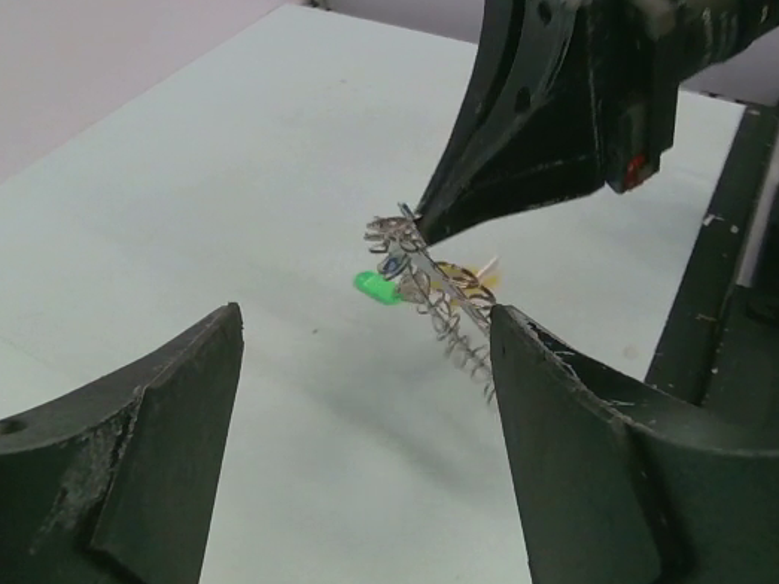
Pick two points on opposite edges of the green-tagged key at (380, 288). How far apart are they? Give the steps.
Real size ≈ 4.8 cm
Endpoints: (357, 276), (402, 300)
Size in the image = √((402 − 357)² + (300 − 276)²) = 51 px
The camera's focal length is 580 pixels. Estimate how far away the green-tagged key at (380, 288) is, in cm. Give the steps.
Depth = focal length × real size ÷ size in the image = 580 × 4.8 ÷ 51 = 54.6 cm
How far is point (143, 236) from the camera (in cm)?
59.1
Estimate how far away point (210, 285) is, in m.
0.54
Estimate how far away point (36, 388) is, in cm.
47.2
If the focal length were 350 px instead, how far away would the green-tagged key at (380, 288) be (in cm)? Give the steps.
Depth = focal length × real size ÷ size in the image = 350 × 4.8 ÷ 51 = 32.9 cm
